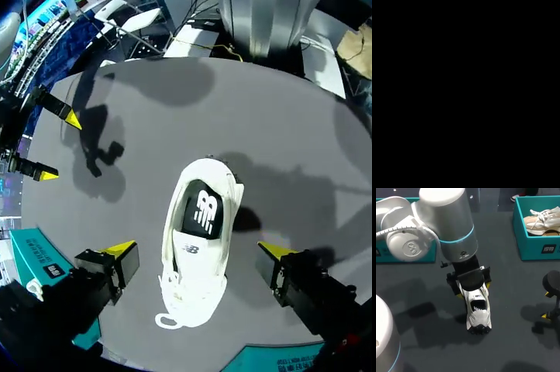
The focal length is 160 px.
### What's the distance from my viewpoint to point 274,236? Roughly is fine.
Around 24 cm

### Depth-wise, how much farther is point 145,182 than the black insole seen at 201,211? Roughly is fine.
Around 7 cm

### quick check: point 294,143 or point 224,110 closer to cam?
Point 294,143

### I'd like the distance from the camera to point 249,256. Roughly is fine.
Around 25 cm

### how far apart the black insole seen at 201,211 and point 249,256
Roughly is fine.
Around 12 cm

